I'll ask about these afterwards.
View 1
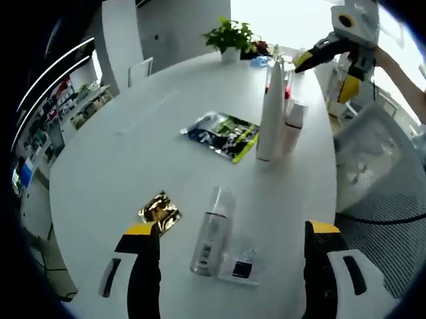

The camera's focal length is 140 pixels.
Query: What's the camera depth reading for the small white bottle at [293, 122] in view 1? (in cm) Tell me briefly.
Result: Estimated at 18.5 cm.
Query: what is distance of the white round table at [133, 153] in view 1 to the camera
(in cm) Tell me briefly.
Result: Maybe 28.9 cm.
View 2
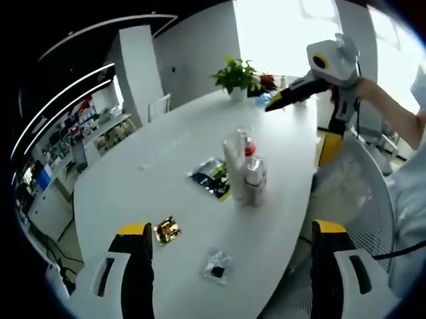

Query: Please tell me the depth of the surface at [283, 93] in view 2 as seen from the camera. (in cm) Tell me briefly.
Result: Roughly 22.6 cm.
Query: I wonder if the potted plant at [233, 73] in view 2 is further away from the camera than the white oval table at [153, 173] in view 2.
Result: Yes
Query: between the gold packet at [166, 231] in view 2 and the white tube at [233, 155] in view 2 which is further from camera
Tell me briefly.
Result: The gold packet, by depth.
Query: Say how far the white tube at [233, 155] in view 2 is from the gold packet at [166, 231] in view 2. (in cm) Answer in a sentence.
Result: The distance is about 24.5 cm.
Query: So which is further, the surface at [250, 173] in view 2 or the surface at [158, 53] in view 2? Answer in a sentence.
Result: It's the surface at [158, 53] in view 2.
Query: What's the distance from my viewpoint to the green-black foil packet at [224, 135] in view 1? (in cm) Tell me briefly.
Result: Approximately 29.8 cm.
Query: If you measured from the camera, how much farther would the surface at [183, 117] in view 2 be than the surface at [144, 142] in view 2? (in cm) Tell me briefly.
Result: Looks like 19.5 cm.
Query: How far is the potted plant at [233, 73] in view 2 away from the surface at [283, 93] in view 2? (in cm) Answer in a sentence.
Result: I get 85.0 cm.
